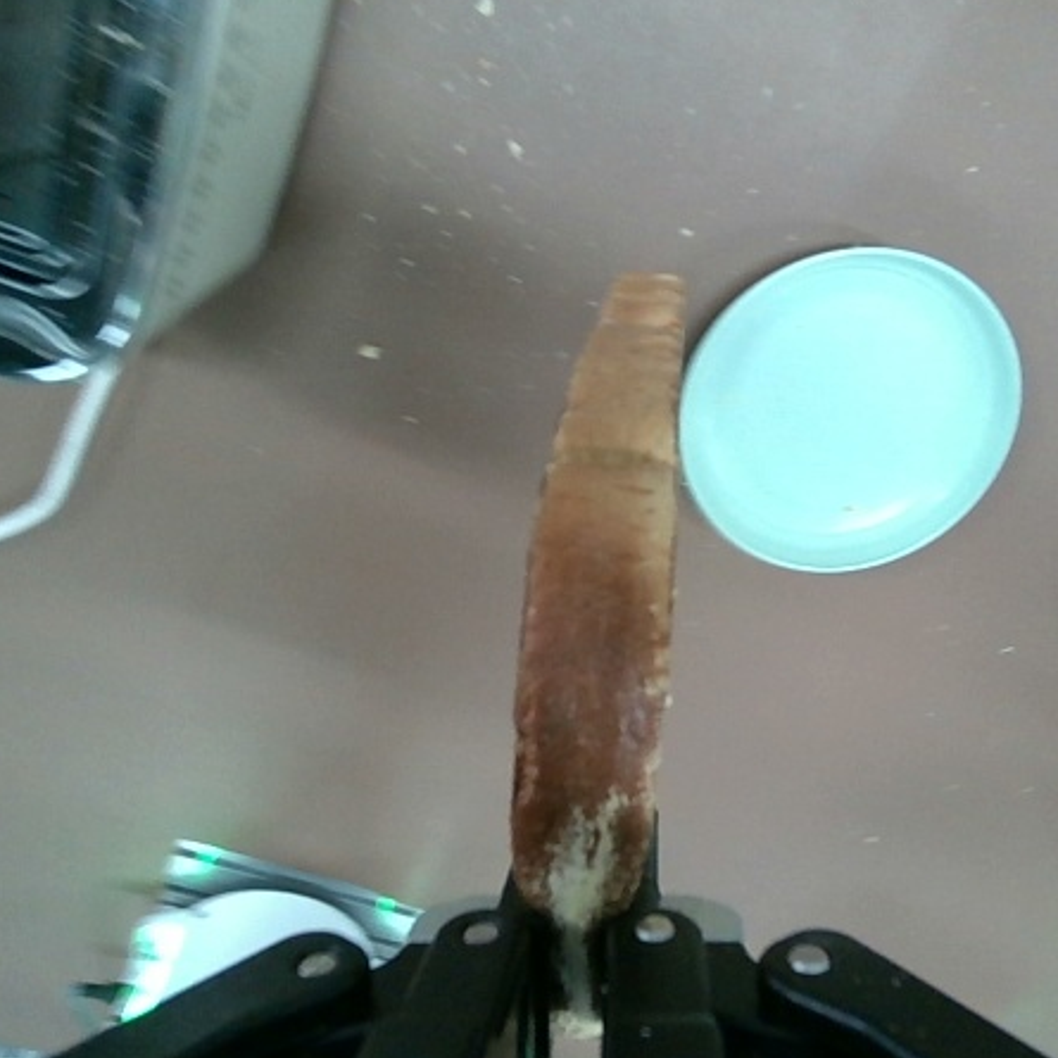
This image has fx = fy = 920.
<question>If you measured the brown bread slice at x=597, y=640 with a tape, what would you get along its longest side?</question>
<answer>11.4 centimetres</answer>
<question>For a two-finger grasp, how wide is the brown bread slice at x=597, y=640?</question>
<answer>1.8 centimetres</answer>
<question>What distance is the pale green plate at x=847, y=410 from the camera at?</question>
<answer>54.7 centimetres</answer>
